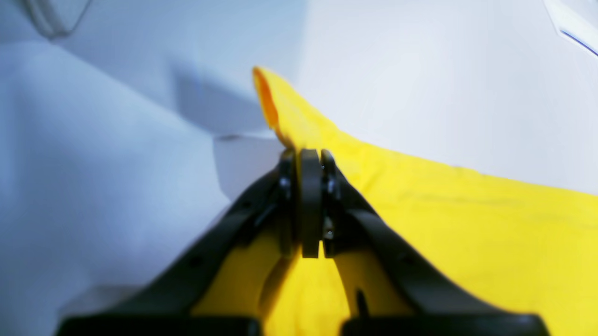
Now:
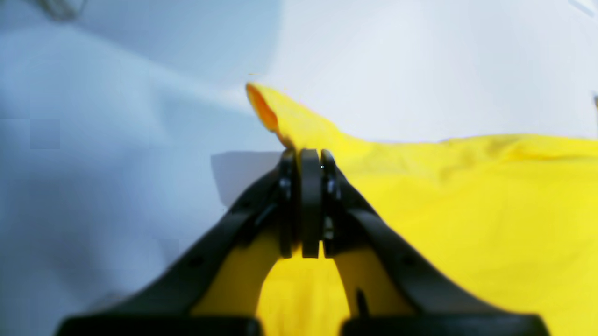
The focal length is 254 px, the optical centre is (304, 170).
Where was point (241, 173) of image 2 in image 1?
hidden
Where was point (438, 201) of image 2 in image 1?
hidden
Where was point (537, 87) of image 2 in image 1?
[572, 161]
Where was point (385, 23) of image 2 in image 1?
[408, 78]
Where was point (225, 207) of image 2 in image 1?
hidden
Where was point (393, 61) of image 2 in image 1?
[415, 122]
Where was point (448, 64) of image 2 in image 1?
[475, 129]
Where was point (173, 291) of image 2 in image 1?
on the gripper
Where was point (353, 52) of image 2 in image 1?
[371, 109]
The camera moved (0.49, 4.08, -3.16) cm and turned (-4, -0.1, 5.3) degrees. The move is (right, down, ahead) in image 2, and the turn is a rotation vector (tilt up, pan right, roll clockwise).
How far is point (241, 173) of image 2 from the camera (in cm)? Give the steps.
In image 1: hidden, so can't triangulate
Depth ≈ 19.5 cm
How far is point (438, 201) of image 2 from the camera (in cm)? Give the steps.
In image 1: hidden, so can't triangulate
Depth ≈ 19.2 cm
